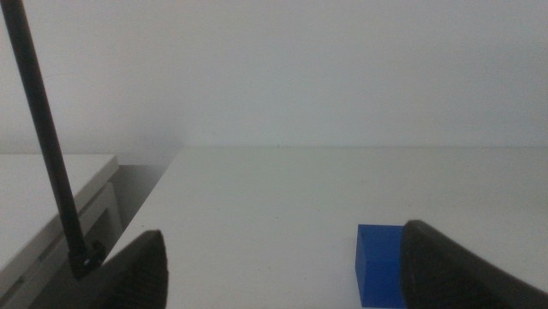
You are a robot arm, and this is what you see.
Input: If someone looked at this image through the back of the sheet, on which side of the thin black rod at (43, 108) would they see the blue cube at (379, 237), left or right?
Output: left
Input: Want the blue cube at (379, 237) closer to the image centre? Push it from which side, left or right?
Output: right
